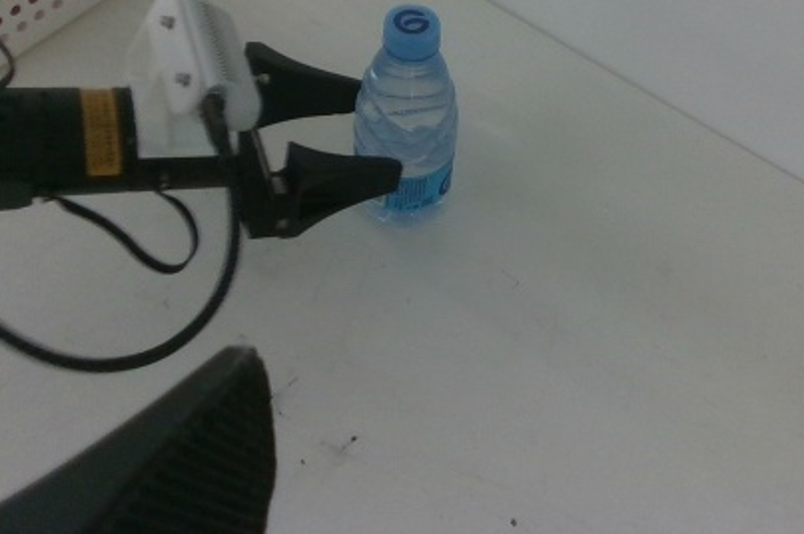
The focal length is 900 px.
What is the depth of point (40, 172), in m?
0.43
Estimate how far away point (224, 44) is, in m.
0.44
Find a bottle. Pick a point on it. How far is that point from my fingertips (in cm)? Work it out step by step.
Where the fingertips would meet: at (549, 414), depth ~ 11.9 cm
Bottle: at (409, 116), depth ~ 53.1 cm
Forward = object depth - fingertip depth = 53.1 - 11.9 = 41.2 cm
Right of the fingertips ~ -5.9 cm
Down from the fingertips ~ -6.6 cm
Straight-line distance = sqrt(forward**2 + right**2 + down**2) = sqrt(41.2**2 + (-5.9)**2 + (-6.6)**2) = 42.1 cm
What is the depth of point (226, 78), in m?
0.42
